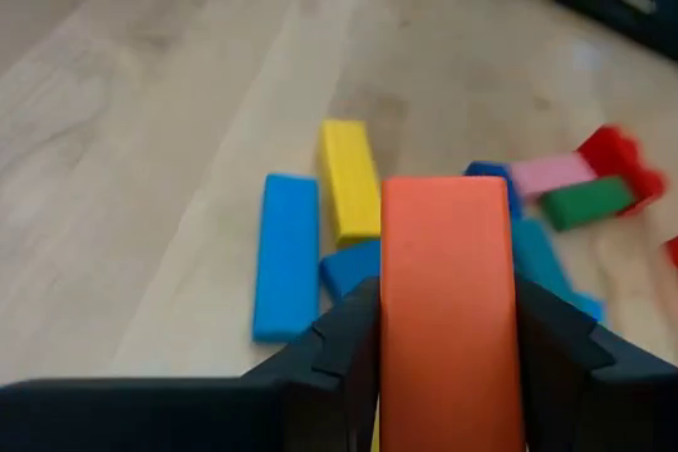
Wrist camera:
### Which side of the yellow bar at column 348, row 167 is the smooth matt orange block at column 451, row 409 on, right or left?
right

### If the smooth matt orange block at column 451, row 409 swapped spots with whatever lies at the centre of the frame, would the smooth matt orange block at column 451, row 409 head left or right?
left

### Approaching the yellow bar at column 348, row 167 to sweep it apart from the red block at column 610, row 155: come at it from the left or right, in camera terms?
right

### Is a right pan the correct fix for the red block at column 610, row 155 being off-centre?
yes

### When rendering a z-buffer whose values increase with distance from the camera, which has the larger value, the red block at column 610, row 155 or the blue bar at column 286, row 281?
the red block

